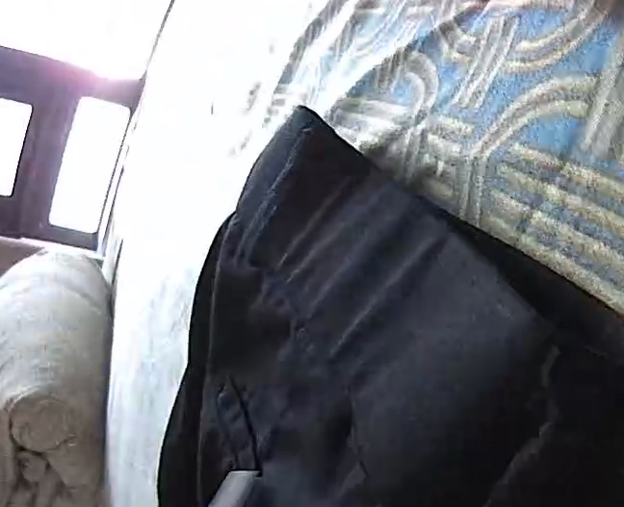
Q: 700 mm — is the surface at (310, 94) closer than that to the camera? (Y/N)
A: Y
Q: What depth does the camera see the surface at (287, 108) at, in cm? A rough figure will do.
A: Approx. 35 cm
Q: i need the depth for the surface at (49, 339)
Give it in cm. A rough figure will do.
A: Approx. 99 cm
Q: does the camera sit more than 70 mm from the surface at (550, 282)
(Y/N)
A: Y
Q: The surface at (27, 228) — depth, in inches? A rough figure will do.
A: Approx. 93 in
